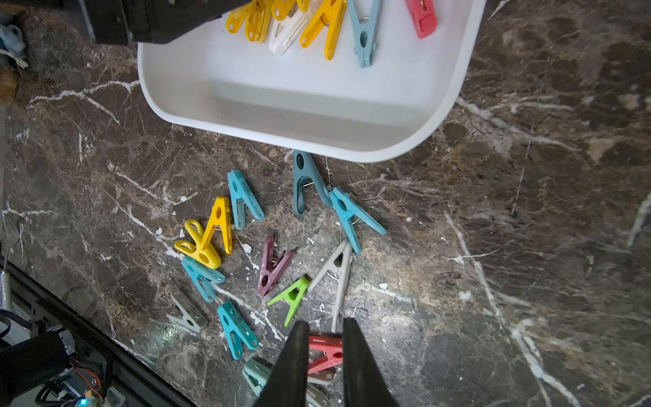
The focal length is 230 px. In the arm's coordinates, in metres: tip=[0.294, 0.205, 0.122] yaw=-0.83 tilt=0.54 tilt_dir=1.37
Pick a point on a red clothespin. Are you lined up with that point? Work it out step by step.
Red clothespin: pixel (325, 347)
Spot straight below the gripper: (368, 260)
Gap right in the picture: about -0.036 m
Gap up in the picture: about -0.075 m
Picture right, in the arm's axes = (cos(yaw), sin(yaw)) = (cos(-0.83), sin(-0.83)) = (0.675, -0.738)
Picture up, in the arm's axes = (-sin(yaw), cos(yaw)) = (0.738, 0.675)
Move = gap right * picture right + gap up * picture up = -0.036 * (0.675, -0.738) + (-0.075) * (0.738, 0.675) = (-0.080, -0.024) m
Target = tip + move = (0.294, 0.205) + (-0.080, -0.024) = (0.214, 0.181) m
Distance to move = sqrt((-0.080)^2 + (-0.024)^2) = 0.084 m
Lined up (within 0.02 m)? 0.084 >= 0.02, so no
